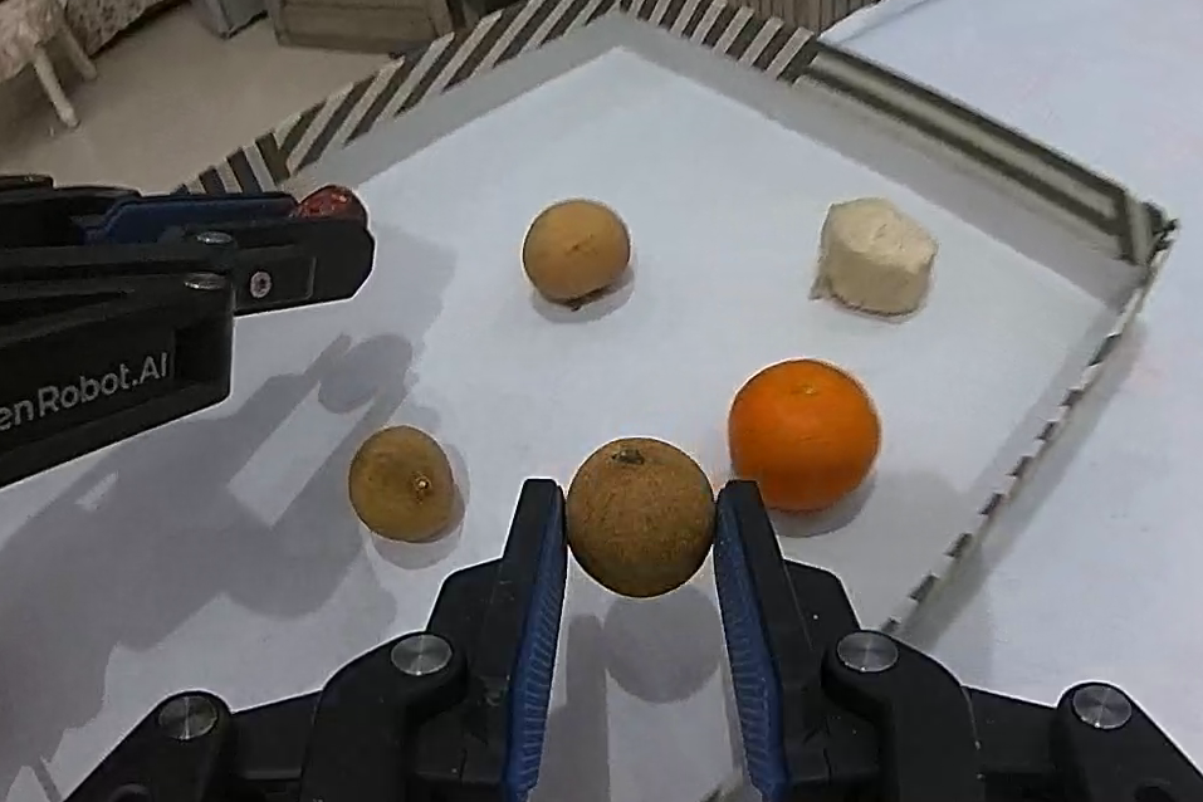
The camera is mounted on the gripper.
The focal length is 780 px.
For my lab report, what is the width of the round brown longan at (642, 516)? Reply in plain English. Close to 22 millimetres.
How far off is the orange at (803, 434) from the round brown longan at (642, 516)? Reply in plain English. The distance is about 50 millimetres.
Please compare the orange at (803, 434) and the white desk at (1167, 187) and say which is nearer to the camera. Reply in plain English. The orange is nearer the lens.
